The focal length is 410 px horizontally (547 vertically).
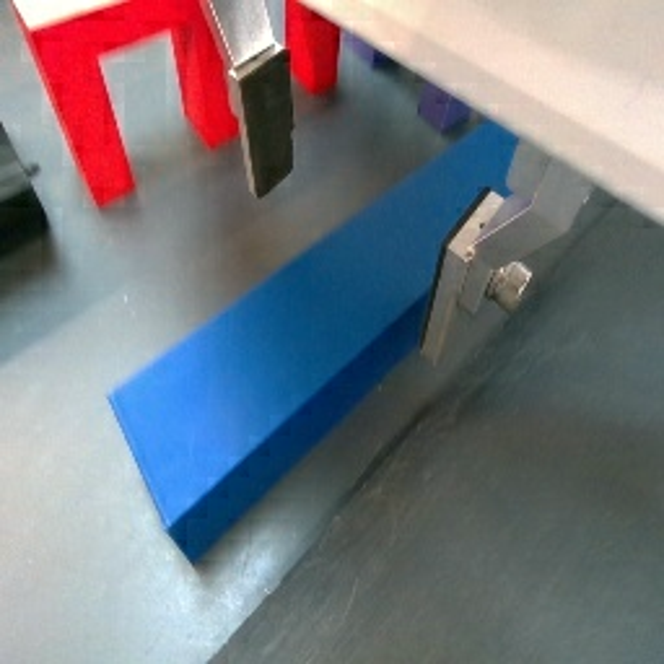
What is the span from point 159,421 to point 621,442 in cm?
12.9

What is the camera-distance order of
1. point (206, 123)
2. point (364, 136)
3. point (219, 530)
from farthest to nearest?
1. point (364, 136)
2. point (206, 123)
3. point (219, 530)

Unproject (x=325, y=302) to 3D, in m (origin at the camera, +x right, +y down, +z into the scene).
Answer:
(0.000, -0.008, 0.142)

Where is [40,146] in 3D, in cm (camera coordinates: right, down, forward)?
(-15.5, -7.6, 21.8)

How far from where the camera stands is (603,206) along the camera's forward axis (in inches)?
9.09

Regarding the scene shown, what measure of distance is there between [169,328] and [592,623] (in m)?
0.160

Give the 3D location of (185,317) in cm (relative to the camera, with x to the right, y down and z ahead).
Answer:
(-6.1, -0.5, 17.8)

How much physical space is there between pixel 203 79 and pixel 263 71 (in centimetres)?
6.8

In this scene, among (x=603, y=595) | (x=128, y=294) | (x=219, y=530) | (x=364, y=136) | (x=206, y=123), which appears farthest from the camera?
(x=364, y=136)

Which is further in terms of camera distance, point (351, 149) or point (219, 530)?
point (351, 149)

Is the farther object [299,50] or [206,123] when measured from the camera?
[299,50]

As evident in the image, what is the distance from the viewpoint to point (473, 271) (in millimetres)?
110

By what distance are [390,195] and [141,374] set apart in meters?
0.107

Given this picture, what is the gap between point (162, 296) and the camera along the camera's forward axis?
182 mm

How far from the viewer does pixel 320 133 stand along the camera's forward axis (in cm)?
24.0

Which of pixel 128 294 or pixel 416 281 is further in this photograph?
pixel 128 294

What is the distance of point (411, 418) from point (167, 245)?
12.9cm

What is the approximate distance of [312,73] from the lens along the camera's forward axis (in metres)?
0.248

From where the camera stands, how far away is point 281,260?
0.196 meters

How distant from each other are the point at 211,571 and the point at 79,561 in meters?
0.044

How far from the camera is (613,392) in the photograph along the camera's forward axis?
122mm

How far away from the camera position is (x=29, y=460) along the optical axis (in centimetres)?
14.7

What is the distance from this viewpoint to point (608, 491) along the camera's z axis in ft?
0.328
